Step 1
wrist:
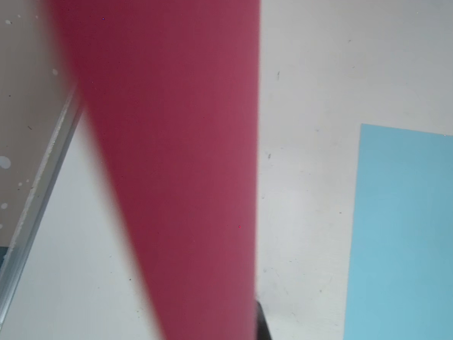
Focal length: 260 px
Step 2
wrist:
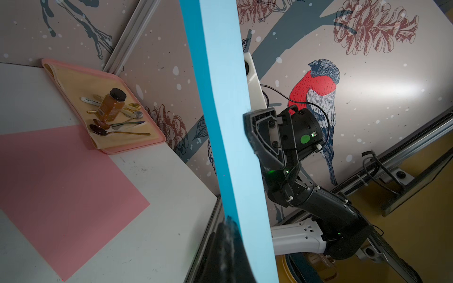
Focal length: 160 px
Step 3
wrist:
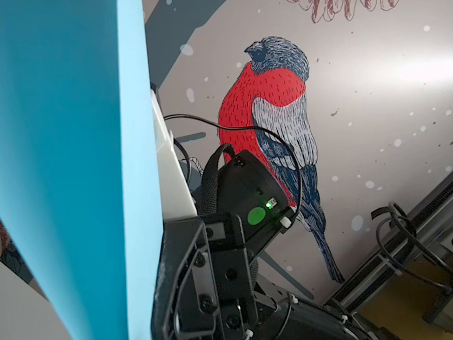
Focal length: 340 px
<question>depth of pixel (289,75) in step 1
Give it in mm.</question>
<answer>368 mm.</answer>
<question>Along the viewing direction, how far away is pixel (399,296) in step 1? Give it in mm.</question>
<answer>269 mm.</answer>
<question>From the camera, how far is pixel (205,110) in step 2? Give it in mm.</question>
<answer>80 mm.</answer>
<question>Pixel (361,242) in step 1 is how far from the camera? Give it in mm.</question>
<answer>290 mm.</answer>
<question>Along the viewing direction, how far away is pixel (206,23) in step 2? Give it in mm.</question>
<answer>66 mm.</answer>
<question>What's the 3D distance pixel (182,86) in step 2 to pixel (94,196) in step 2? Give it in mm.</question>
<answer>473 mm.</answer>
